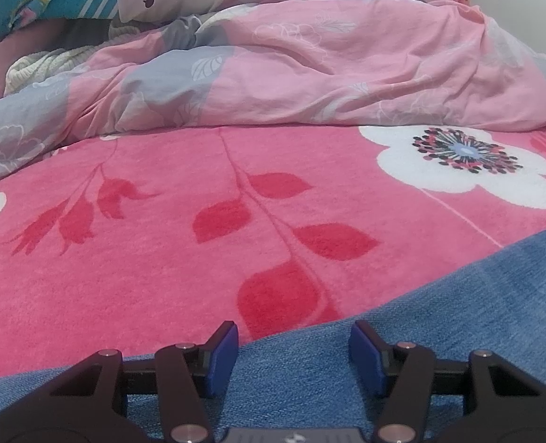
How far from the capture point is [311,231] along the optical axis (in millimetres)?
236

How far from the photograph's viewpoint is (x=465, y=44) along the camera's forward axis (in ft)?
1.455

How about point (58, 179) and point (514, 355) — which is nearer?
point (514, 355)

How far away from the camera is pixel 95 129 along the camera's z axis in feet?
1.474

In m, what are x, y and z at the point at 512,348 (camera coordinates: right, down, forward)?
(0.107, 0.055, 0.123)

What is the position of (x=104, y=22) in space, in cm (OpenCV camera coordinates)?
(-32.0, -38.1, 53.3)

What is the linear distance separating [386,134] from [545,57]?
50.0 cm

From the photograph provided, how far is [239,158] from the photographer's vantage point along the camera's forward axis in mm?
343

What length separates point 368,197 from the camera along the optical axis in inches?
10.77

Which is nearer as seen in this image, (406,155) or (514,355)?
(514,355)

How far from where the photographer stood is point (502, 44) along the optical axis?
0.458m

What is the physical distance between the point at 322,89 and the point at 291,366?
361 mm

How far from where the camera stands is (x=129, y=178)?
324 mm

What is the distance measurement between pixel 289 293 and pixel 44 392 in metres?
0.140

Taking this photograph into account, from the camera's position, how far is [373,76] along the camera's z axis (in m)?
0.435

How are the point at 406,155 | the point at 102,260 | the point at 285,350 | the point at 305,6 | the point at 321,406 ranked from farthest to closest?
the point at 305,6 → the point at 406,155 → the point at 102,260 → the point at 285,350 → the point at 321,406

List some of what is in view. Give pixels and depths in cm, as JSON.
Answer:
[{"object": "pink floral blanket", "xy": [178, 210], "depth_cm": 26.8}, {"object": "pink duvet", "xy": [314, 74], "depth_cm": 44.1}, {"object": "jeans", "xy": [503, 328], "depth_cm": 13.5}]

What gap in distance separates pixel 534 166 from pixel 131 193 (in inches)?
17.13
